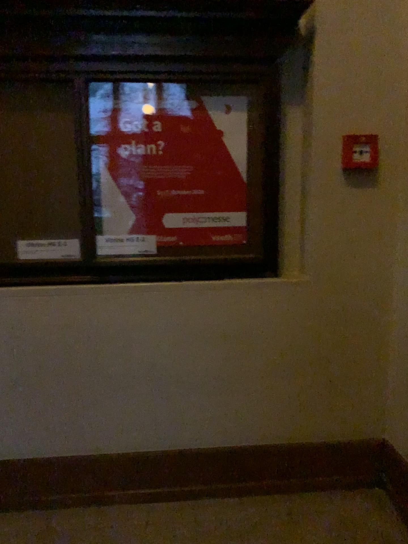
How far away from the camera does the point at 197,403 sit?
6.49ft

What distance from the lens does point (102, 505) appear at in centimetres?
193

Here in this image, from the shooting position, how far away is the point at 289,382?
1993 millimetres

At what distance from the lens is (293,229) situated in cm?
204

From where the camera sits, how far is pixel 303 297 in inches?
76.3

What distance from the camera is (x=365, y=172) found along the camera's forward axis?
1860 mm

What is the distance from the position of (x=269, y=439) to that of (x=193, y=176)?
1221mm

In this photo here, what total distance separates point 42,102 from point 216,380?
1.38m

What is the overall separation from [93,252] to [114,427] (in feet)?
2.52

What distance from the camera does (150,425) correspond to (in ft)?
6.48

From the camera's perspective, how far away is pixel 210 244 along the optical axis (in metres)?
1.96

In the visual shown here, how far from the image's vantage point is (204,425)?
6.55 feet

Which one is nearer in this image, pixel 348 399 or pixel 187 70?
pixel 187 70

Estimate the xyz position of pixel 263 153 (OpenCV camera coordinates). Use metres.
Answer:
(0.25, -0.47, 1.87)

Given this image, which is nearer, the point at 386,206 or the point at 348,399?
the point at 386,206

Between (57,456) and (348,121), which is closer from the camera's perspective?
(348,121)

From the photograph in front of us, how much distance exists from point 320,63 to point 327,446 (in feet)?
5.41

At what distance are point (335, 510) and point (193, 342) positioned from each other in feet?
3.03

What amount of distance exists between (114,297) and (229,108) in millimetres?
935

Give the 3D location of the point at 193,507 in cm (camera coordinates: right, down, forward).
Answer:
(-4, 103, 192)

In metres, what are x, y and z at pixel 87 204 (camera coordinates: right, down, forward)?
(-0.49, -0.26, 1.91)
